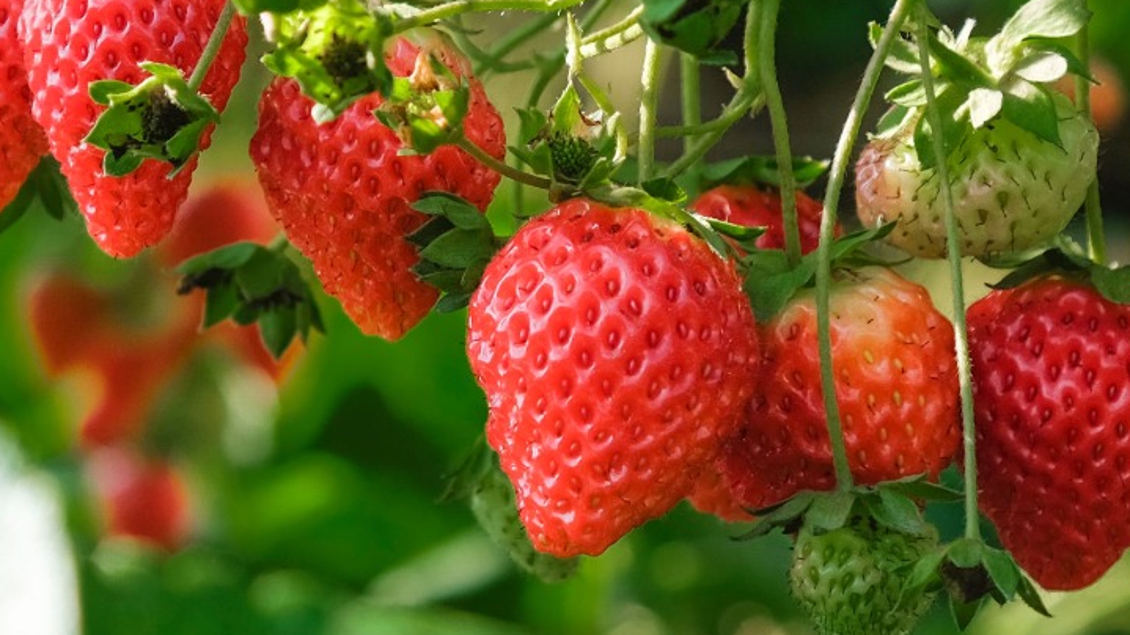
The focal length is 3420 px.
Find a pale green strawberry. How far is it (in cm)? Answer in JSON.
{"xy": [981, 183], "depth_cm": 41.8}
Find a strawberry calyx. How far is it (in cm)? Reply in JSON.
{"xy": [987, 77], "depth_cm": 42.0}
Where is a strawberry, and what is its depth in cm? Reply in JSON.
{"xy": [607, 367], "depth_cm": 39.9}
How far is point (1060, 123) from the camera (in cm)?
41.7
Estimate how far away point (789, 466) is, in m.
0.424
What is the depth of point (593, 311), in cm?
39.7
